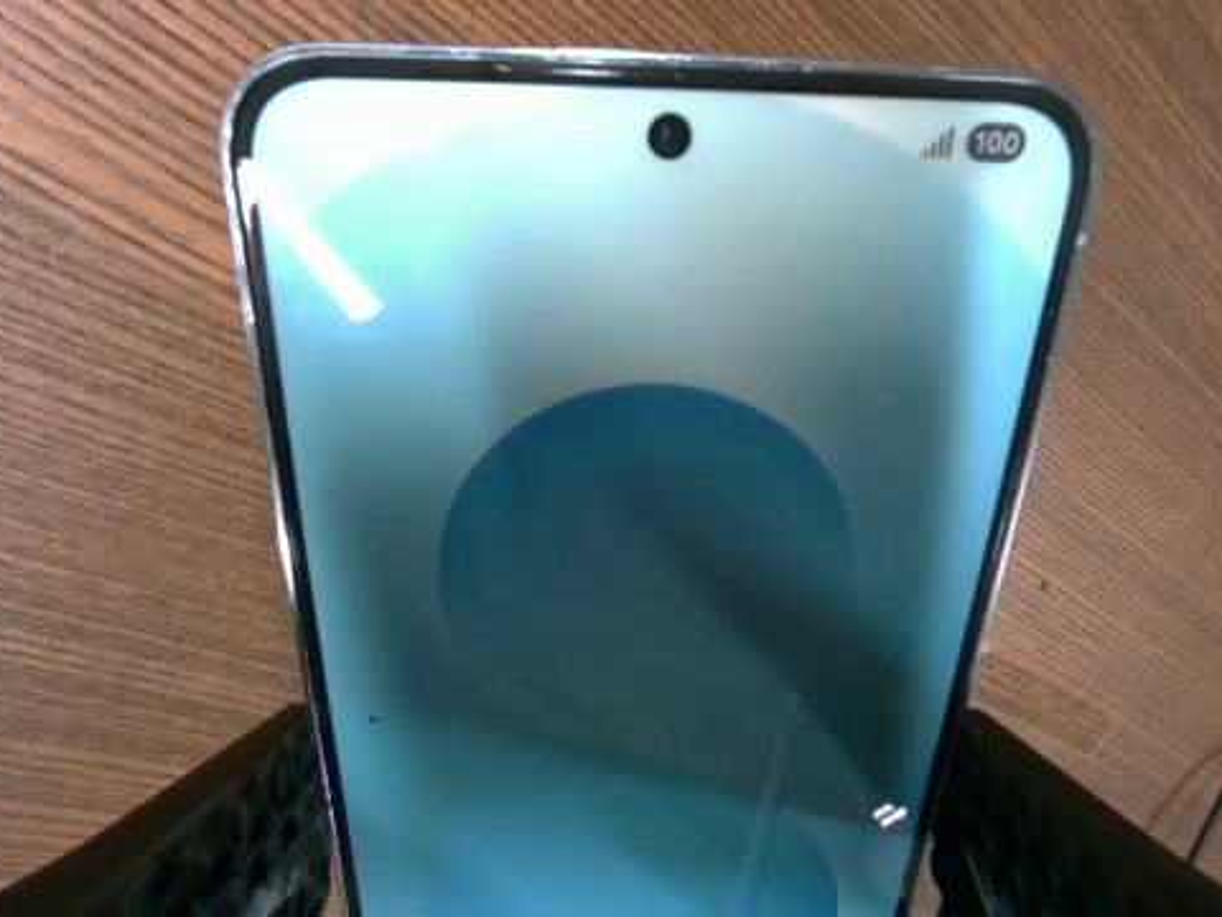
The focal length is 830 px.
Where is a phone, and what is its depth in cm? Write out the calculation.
Location: (653, 289)
Edges: (276, 481), (1022, 481)
Apparent span = 1022 - 276 = 746 px
True span ~ 6.8 cm
Depth = focal length * true span / apparent span = 830 * 6.8 / 746 = 7.6 cm
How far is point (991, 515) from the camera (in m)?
0.077
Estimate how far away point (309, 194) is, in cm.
6.8
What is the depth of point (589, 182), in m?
0.069
